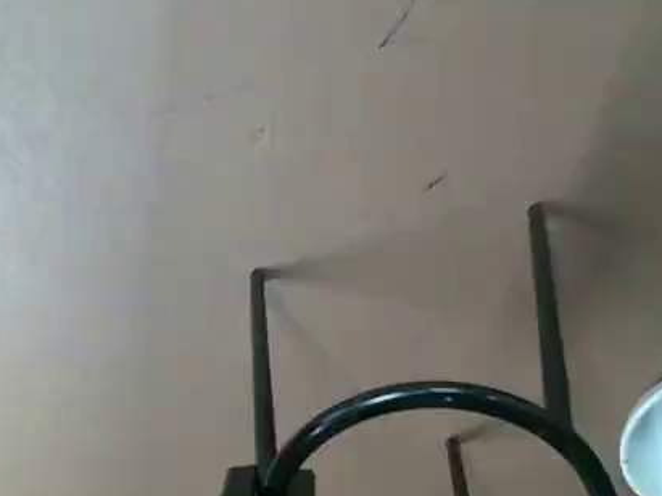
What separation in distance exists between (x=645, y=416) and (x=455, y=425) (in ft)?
0.25

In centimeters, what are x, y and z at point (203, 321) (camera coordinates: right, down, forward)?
(-5.4, 3.1, 26.1)

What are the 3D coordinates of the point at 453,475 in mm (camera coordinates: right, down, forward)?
(55, 103, 278)

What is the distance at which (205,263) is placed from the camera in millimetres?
253

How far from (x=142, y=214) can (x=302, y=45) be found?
90 mm

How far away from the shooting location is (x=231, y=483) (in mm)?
135

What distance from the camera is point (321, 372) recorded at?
10.47 inches

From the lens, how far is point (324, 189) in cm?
24.1

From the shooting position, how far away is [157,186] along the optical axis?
0.24 meters

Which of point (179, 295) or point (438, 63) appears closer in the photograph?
point (438, 63)

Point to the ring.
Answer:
(437, 396)

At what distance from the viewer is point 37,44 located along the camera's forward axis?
22.9cm

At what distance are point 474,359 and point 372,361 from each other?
4.2cm

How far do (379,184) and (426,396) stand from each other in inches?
4.71

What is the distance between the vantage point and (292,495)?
0.426 feet

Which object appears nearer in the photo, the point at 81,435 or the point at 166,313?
the point at 166,313

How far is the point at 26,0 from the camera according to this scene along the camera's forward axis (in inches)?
8.85

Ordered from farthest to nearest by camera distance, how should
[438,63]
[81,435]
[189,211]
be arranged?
1. [81,435]
2. [189,211]
3. [438,63]
